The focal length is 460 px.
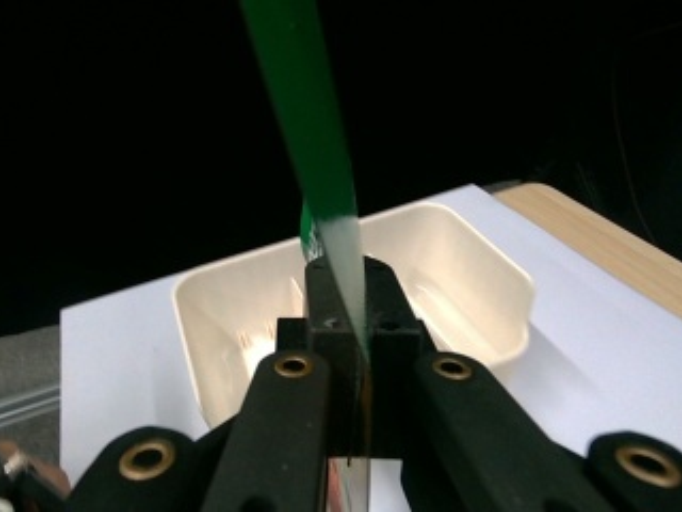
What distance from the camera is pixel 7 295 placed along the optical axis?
1.05 m

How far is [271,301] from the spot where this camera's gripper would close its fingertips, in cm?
29.1

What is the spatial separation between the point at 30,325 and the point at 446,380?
1.34 m

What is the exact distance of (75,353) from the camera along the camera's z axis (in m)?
0.41

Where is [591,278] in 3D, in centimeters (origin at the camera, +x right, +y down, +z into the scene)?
(23.8, 2.1, 46.6)

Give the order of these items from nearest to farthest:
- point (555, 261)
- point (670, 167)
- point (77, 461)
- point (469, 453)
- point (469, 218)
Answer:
point (469, 453)
point (77, 461)
point (555, 261)
point (469, 218)
point (670, 167)

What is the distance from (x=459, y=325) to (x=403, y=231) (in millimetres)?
94

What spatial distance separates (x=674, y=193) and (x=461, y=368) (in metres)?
1.50

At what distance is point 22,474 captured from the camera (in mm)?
203

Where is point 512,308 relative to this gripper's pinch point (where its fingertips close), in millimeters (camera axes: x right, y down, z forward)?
(128, 30, 242)

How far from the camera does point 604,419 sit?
0.34 metres

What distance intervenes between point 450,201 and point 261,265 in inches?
11.83

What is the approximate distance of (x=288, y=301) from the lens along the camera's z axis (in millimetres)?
405

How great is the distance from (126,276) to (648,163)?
1399mm

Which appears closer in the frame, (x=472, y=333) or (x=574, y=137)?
(x=472, y=333)

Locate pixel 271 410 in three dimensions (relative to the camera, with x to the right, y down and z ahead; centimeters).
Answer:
(-0.9, 2.0, 6.1)

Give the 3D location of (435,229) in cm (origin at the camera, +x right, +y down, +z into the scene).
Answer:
(8.2, -2.3, 41.7)

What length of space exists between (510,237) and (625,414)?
0.22m

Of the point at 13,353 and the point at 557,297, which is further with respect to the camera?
the point at 13,353

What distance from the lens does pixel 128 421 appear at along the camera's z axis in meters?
0.35

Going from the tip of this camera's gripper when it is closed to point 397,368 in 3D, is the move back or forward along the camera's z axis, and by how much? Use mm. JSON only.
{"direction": "back", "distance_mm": 34}

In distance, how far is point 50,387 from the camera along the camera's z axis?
3.958ft

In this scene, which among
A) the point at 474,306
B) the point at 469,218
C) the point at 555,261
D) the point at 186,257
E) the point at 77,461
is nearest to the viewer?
the point at 77,461

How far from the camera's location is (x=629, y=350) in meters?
0.39

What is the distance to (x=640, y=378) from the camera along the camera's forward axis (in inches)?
14.60

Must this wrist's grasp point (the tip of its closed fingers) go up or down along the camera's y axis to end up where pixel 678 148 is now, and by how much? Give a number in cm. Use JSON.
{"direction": "up", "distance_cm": 28.0}
